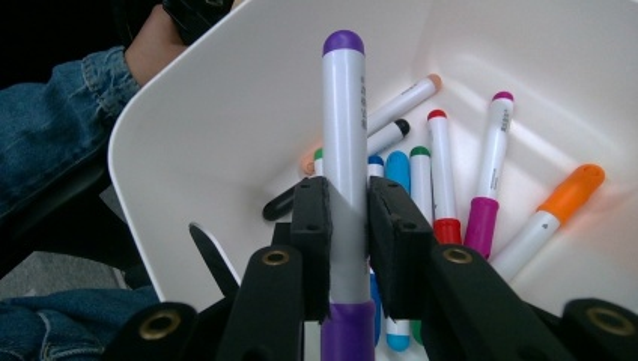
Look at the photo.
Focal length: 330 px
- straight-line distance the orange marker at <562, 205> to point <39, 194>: 46.1 centimetres
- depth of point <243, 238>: 23.6 centimetres
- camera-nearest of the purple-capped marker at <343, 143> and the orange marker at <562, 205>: The purple-capped marker
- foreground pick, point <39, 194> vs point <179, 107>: Point <179, 107>
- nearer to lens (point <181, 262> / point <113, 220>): Point <181, 262>
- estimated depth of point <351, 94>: 9.7 centimetres
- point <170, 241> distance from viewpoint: 14.3 centimetres
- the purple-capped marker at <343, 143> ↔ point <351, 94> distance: 1.5 centimetres
